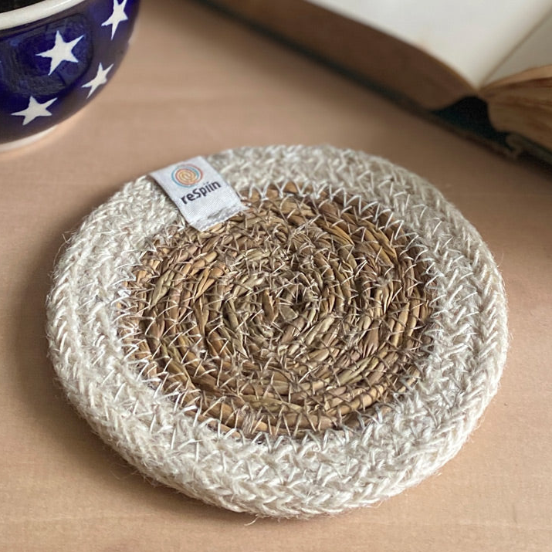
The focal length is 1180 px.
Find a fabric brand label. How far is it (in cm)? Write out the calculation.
Position in the image: (199, 192)
Edge pixels: (160, 168), (233, 215)
Span in pixels = √((233 − 160)² + (215 − 168)²) = 87 px
True span ≈ 2.3 cm
Distance = focal length × true span / span in pixels = 1180 × 2.3 / 87 = 31.2 cm
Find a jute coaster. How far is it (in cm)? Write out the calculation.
Position in the image: (282, 332)
Edge pixels: (51, 335), (505, 329)
Span in pixels = √((505 − 51)² + (335 − 329)²) = 454 px
True span ≈ 11.3 cm
Distance = focal length × true span / span in pixels = 1180 × 11.3 / 454 = 29.4 cm
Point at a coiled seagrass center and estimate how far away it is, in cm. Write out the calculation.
Position in the image: (282, 313)
Edge pixels: (124, 330), (428, 299)
Span in pixels = √((428 − 124)² + (330 − 299)²) = 306 px
True span ≈ 7.7 cm
Distance = focal length × true span / span in pixels = 1180 × 7.7 / 306 = 29.7 cm
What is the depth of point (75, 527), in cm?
27.5
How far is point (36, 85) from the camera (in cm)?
30.3
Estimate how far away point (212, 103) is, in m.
0.36
